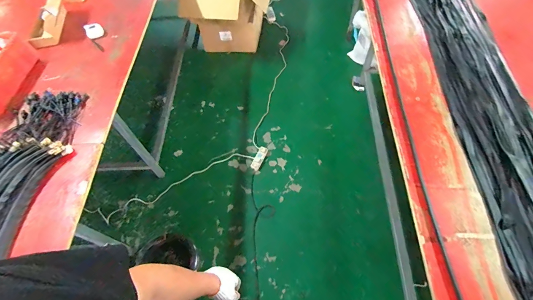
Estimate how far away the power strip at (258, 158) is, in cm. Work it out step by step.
Endpoints: (264, 147), (253, 170)
Physical size ≈ 16.8 cm
Size in pixels = √((264 − 253)² + (170 − 147)²) = 25 px
Focal length ≈ 270 px
Depth = focal length × physical size ÷ size in pixels = 270 × 16.8 ÷ 25 = 181.4 cm
